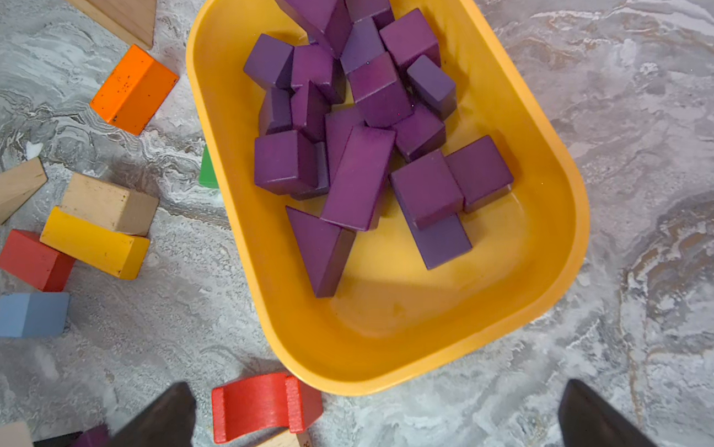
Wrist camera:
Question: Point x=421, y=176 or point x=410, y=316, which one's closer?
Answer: The closer one is point x=421, y=176.

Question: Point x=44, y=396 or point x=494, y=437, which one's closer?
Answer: The closer one is point x=494, y=437.

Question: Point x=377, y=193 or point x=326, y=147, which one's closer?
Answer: The closer one is point x=377, y=193.

